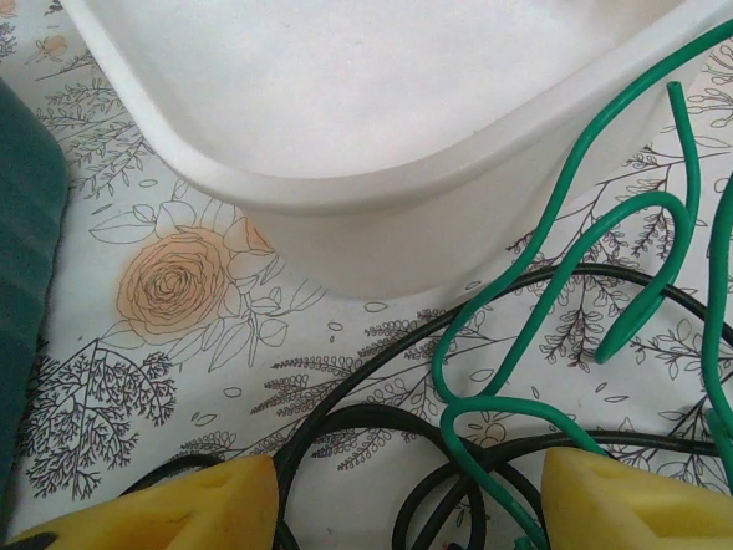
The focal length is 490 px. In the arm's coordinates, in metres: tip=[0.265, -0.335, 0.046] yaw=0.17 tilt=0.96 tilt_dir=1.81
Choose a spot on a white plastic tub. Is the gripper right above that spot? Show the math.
White plastic tub: pixel (391, 137)
Going straight down, the gripper lands at: (420, 494)
Gap right in the picture ≈ -0.006 m
Gap up in the picture ≈ 0.118 m
Picture right, in the arm's axes = (cos(yaw), sin(yaw)) = (cos(0.17), sin(0.17)) = (0.986, 0.169)
Picture up, in the arm's axes = (-sin(yaw), cos(yaw)) = (-0.169, 0.986)
Move = gap right × picture right + gap up × picture up = -0.006 × (0.986, 0.169) + 0.118 × (-0.169, 0.986) = (-0.026, 0.115) m
Goal = tip + move = (0.265, -0.335) + (-0.026, 0.115) = (0.239, -0.220) m
Distance to move = √((-0.026)² + 0.115²) = 0.118 m
Lined up (within 0.02 m)? 0.118 ≥ 0.02, so no
